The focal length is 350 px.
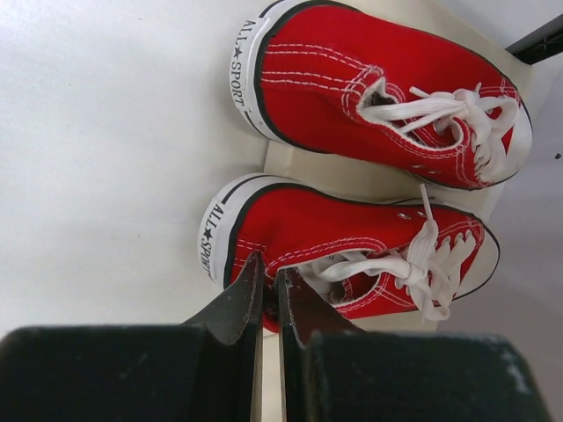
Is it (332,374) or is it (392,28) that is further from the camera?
(392,28)

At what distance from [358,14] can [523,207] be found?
348mm

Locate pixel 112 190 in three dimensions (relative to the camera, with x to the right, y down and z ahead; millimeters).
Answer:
(-84, -12, 170)

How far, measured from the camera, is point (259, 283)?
106mm

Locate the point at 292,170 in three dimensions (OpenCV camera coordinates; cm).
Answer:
(0.6, -2.4, 19.3)

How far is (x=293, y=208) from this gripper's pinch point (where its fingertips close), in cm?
2.4

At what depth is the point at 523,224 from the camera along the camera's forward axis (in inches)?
14.91

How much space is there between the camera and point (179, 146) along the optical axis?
0.181m

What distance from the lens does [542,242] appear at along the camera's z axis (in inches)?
14.30

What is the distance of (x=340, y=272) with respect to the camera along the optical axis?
6.24 inches

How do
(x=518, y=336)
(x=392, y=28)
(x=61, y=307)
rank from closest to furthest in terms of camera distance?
(x=392, y=28) < (x=61, y=307) < (x=518, y=336)

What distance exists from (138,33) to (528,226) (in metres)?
0.414

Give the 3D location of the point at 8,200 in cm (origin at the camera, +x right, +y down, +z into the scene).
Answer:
(-11.9, -0.6, 14.9)

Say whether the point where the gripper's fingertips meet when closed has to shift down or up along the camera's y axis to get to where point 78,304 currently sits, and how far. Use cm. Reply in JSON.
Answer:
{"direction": "down", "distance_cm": 2.8}

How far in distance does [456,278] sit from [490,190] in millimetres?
219

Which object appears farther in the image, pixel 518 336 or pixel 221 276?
pixel 518 336

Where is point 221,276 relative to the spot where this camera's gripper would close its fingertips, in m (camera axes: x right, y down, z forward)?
(-0.023, 0.007, 0.003)

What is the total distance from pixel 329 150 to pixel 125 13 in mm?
108

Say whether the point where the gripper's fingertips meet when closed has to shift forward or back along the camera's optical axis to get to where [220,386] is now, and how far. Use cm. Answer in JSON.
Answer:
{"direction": "back", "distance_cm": 11.1}

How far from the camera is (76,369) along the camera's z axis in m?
0.031

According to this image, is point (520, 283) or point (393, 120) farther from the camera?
point (520, 283)

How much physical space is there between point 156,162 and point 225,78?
0.057 meters

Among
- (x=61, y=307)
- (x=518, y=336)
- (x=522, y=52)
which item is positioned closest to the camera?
(x=61, y=307)

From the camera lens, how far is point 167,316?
21.3 cm

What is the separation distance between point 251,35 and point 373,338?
132mm

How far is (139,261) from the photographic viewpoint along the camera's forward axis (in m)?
0.191

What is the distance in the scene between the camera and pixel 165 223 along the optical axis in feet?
0.630
